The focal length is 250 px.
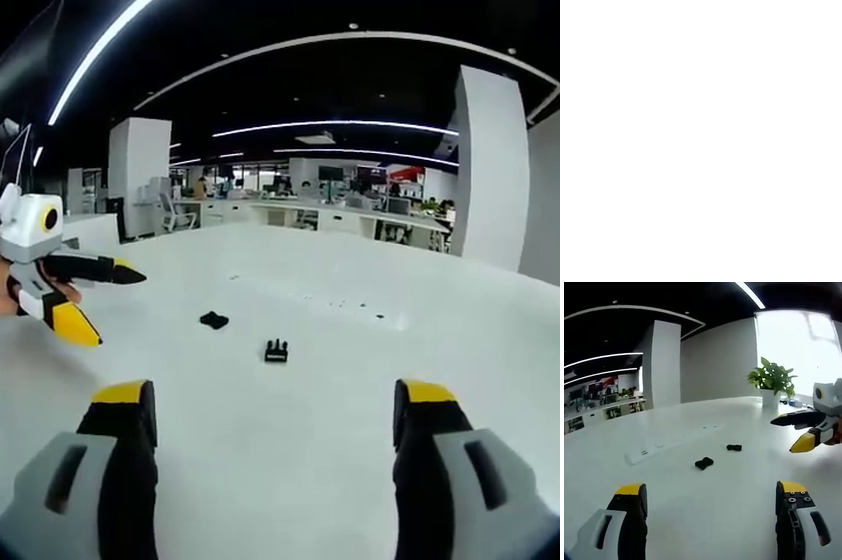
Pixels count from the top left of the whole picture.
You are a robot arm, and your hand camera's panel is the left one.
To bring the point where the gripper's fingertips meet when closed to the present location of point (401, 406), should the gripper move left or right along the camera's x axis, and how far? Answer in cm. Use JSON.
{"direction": "right", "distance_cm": 4.3}

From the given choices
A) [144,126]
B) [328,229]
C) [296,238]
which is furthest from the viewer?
[144,126]

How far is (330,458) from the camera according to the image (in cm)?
12.0

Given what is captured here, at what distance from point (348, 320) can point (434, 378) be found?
0.128 metres

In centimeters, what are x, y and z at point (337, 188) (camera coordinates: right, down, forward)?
(116.9, -184.0, 460.9)

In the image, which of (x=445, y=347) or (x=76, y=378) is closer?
(x=76, y=378)

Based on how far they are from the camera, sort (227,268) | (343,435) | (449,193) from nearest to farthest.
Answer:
(343,435) < (227,268) < (449,193)

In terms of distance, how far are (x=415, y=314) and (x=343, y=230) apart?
1978 mm

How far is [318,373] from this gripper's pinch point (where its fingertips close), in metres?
0.079

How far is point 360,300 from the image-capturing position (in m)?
0.338

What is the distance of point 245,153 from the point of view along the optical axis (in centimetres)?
471.7

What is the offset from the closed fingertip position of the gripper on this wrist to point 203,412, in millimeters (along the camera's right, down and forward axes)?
(-62, 41, 23)

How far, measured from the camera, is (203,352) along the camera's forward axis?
0.217 metres

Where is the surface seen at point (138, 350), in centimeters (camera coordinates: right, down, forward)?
(-14.0, 7.1, 20.7)

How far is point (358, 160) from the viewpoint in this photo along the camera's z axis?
4843mm

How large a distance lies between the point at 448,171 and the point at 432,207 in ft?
4.332

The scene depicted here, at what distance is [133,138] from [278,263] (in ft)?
16.070

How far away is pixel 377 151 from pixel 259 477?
19.191ft

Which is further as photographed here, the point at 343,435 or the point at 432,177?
the point at 432,177

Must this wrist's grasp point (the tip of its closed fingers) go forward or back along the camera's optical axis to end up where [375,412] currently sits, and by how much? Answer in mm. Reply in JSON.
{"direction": "forward", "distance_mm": 26}

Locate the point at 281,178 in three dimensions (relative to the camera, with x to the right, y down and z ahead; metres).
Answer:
(0.043, -2.071, 4.745)

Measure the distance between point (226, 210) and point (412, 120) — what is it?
3656mm

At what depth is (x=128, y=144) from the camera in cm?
345.9

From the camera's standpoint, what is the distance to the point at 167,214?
314.6 centimetres

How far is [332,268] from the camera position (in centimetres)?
46.7

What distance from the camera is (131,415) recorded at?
7.1cm

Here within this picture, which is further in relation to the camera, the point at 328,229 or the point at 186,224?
the point at 186,224
